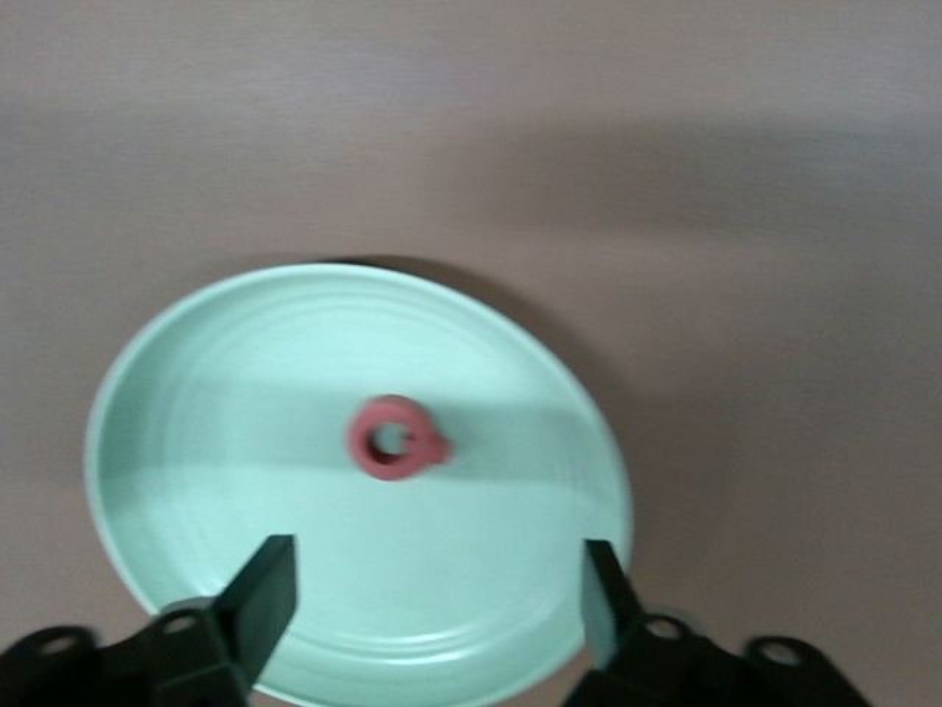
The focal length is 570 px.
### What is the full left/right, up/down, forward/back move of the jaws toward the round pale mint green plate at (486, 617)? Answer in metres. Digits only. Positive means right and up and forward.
[0.015, -0.056, 0.077]

